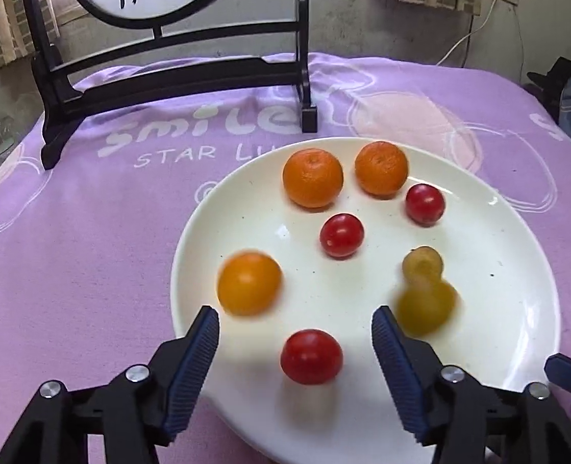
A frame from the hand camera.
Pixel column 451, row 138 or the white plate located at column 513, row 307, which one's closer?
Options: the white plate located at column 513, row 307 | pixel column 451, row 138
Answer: the white plate located at column 513, row 307
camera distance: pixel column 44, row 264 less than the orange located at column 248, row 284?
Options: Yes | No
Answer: No
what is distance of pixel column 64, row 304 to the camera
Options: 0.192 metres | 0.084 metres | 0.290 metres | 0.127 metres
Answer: 0.192 metres
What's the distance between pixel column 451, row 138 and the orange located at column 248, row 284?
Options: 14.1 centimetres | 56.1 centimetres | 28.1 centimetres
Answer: 28.1 centimetres
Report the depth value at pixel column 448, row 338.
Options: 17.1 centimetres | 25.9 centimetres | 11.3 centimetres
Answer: 17.1 centimetres
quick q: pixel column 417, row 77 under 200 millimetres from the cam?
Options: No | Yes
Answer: No
